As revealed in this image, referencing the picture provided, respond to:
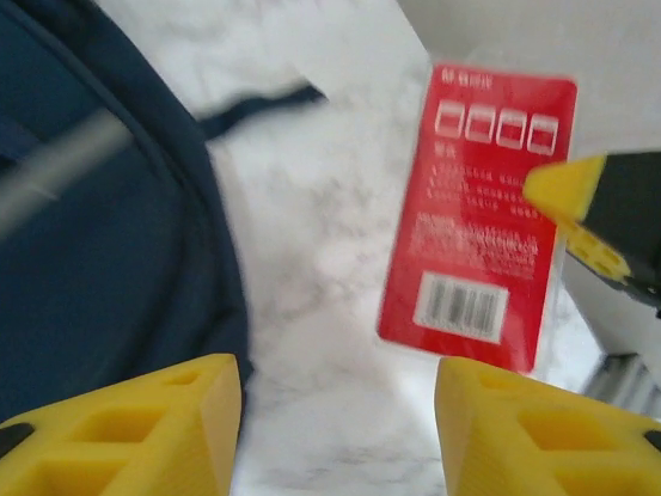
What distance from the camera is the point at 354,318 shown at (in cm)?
35.0

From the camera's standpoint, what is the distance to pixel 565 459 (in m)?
0.059

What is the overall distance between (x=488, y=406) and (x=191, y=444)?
0.146 feet

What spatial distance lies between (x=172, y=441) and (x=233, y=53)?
0.351m

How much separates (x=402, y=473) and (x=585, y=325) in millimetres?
286

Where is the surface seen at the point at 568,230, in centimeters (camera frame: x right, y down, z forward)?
(11.7, -0.9, 22.8)

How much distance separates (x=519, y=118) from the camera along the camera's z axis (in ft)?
0.812

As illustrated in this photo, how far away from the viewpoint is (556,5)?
433 mm

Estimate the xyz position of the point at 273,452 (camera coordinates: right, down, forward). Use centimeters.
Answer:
(-3.5, 12.6, 29.2)

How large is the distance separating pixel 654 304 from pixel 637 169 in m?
0.068

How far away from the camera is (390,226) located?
1.289ft

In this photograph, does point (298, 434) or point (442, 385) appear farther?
point (298, 434)

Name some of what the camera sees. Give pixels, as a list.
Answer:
- bag (73, 225)

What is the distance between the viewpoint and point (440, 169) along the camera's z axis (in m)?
0.249

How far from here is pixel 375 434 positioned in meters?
0.331

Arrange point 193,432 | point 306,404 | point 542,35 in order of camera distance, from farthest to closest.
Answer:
point 542,35 → point 306,404 → point 193,432

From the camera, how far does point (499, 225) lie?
23.9cm

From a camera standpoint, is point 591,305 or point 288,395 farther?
point 591,305
